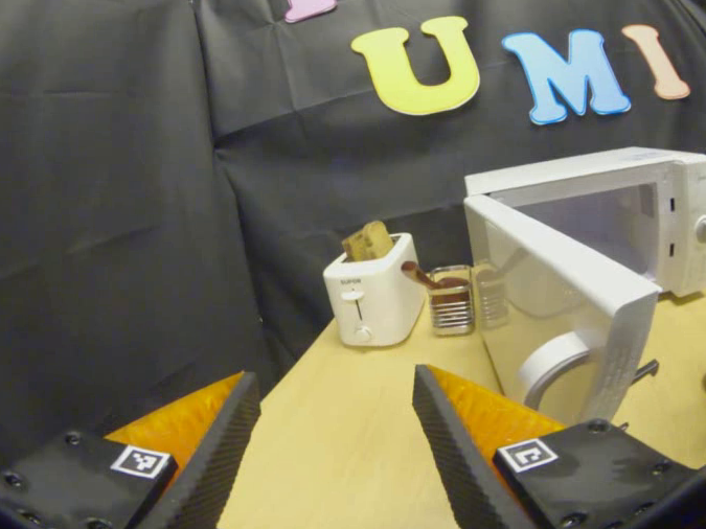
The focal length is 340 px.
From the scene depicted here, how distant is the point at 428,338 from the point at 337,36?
97.7 cm

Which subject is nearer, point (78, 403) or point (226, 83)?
point (78, 403)

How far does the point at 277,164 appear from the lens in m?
0.916

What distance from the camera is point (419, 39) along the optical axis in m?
0.758

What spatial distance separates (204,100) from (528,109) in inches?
38.67

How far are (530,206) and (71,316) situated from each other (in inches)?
34.26

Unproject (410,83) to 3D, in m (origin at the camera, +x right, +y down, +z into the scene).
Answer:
(0.173, -0.572, 0.803)

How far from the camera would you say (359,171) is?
0.890 m

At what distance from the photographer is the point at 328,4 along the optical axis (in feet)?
2.516

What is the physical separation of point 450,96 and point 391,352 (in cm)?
76.4

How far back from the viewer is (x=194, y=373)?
76.3cm

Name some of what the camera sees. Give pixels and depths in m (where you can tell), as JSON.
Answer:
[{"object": "curved white handle", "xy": [550, 364], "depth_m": 0.157}, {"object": "white toaster", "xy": [374, 302], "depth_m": 0.568}, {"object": "clear jar", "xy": [452, 299]}]

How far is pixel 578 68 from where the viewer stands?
2.209ft

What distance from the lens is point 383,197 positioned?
2.956 feet

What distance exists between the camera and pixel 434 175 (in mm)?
867

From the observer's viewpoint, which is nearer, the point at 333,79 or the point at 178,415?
the point at 178,415

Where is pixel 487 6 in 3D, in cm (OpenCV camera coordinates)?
(44.8, -87.3, 66.8)

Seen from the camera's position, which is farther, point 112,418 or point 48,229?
point 112,418
